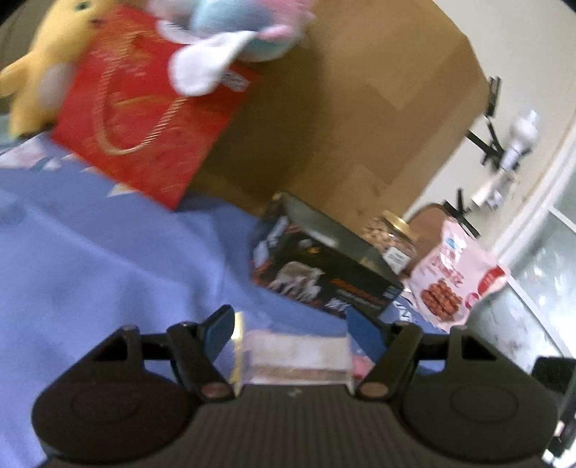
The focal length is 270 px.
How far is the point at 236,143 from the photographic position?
1.293 ft

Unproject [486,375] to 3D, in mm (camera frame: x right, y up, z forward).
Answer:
(54, -36, 55)

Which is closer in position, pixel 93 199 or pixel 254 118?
pixel 93 199

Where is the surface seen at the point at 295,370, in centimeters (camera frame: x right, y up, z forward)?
(0.1, -8.5, 17.2)

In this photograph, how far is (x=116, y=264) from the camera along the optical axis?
0.184 m

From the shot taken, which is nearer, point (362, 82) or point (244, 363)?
point (244, 363)

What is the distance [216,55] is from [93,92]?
0.498ft

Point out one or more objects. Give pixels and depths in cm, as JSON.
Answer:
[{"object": "pink snack bag", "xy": [453, 280], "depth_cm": 53.9}, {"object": "nut jar", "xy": [392, 237], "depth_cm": 46.8}, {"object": "blue cloth", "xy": [108, 259], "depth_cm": 18.1}, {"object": "red box", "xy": [144, 118], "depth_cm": 23.4}, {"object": "cardboard panel", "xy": [360, 108], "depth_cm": 39.6}, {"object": "black open-topped box", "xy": [324, 266], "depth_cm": 30.4}]

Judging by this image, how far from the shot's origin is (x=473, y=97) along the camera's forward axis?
40.2 centimetres

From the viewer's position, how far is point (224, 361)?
188 millimetres

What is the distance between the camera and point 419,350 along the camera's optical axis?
0.269 feet

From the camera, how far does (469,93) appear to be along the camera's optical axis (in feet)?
1.299

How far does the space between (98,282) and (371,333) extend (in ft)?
0.616

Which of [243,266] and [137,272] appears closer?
[137,272]

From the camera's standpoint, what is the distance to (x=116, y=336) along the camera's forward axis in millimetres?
76

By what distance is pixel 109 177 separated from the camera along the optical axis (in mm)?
248

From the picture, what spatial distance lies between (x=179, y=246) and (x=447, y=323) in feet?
2.054

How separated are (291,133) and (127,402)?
16.62 inches
